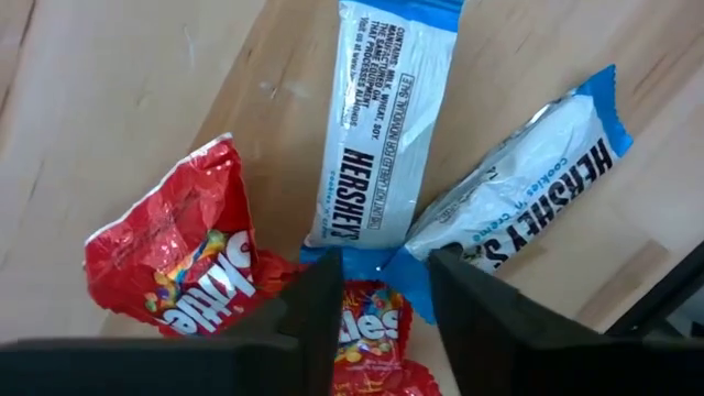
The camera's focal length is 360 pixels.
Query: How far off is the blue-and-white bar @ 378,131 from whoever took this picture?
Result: around 9.5 cm
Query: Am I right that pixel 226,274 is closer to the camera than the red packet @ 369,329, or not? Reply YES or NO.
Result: YES
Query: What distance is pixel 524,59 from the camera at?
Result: around 10.6 cm
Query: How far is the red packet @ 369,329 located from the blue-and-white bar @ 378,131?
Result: around 7.1 cm
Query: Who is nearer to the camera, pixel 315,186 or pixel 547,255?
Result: pixel 315,186
